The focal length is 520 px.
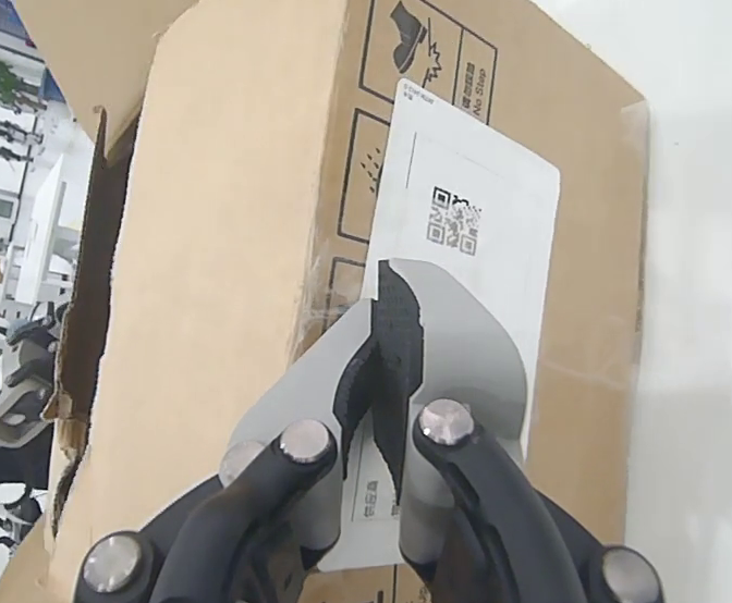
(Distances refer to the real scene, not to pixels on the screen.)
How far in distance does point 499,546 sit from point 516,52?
5.69 inches

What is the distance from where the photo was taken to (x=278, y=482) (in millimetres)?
79

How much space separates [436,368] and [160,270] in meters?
0.111

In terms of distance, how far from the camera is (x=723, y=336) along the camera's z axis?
0.600 ft

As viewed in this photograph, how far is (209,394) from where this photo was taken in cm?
13.9

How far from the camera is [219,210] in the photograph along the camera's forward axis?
5.90 inches

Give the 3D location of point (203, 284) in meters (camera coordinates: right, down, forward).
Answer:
(-0.047, -0.005, 0.150)

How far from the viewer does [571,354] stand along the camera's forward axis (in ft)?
0.556

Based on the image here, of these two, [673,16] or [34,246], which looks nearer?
[673,16]

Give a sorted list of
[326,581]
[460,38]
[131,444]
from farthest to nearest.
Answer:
[131,444] > [460,38] > [326,581]

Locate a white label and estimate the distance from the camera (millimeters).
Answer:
(476,207), 148 millimeters

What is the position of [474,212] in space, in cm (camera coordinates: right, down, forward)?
(3.0, -2.5, 14.7)

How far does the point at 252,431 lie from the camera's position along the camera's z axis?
9.1cm

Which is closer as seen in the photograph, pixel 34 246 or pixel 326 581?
pixel 326 581

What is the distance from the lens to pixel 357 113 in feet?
0.417

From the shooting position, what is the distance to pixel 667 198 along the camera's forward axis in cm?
20.7

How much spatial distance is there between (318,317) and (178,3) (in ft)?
0.566

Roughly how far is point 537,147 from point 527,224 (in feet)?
0.085
